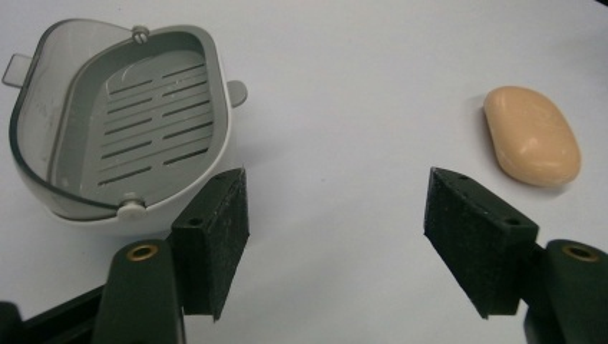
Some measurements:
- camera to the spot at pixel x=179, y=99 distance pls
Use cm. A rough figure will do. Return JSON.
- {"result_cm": 17}
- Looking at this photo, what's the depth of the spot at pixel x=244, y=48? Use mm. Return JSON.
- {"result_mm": 266}
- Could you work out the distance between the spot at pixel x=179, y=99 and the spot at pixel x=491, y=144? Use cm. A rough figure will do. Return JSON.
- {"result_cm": 22}
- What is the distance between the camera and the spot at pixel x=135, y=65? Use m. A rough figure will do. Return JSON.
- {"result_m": 0.19}
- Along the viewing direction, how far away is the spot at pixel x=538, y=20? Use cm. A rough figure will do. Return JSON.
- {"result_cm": 37}
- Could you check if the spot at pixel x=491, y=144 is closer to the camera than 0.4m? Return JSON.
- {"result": true}
